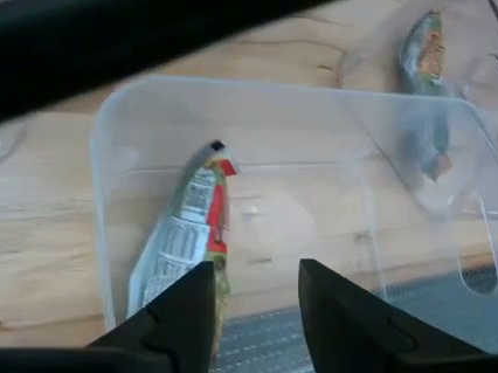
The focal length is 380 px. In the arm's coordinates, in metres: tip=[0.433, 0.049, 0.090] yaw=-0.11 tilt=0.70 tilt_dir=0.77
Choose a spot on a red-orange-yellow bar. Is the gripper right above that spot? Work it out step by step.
Red-orange-yellow bar: at (188, 227)
Where the gripper would land: (160, 280)
Offset right in the picture ≈ 0.001 m
Offset up in the picture ≈ 0.022 m
Picture right, in the arm's axes = (cos(yaw), sin(yaw)) = (cos(-0.11), sin(-0.11)) = (0.994, -0.110)
Picture up, in the arm's axes = (-sin(yaw), cos(yaw)) = (0.110, 0.994)
Move = offset right · picture right + offset up · picture up = 0.001 · (0.994, -0.110) + 0.022 · (0.110, 0.994) = (0.003, 0.022) m
Target = tip + move = (0.433, 0.049) + (0.003, 0.022) = (0.436, 0.071) m
Distance to move = √(0.003² + 0.022²) = 0.022 m
Lined up (within 0.02 m)? 0.022 ≥ 0.02, so no
